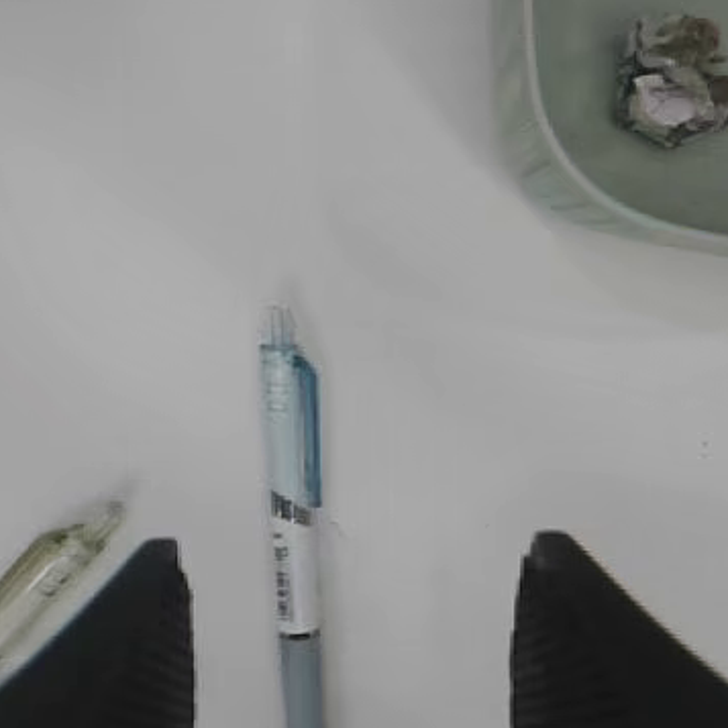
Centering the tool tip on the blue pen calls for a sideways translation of 15 millimeters to the left.
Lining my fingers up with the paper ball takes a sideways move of 91 millimeters to the right.
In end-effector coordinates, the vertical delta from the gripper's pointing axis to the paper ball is 28 millimeters up.
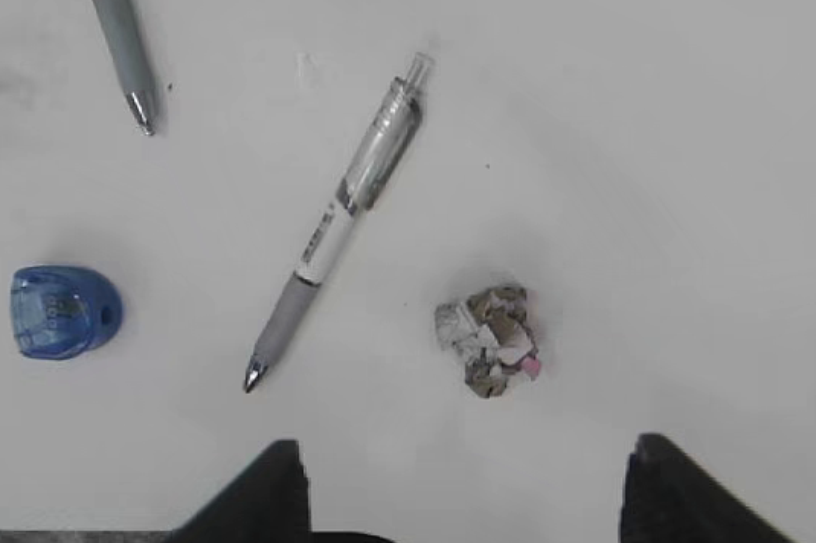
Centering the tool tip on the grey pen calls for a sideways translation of 44 millimeters to the left.
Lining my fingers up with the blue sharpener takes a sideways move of 156 millimeters to the left.
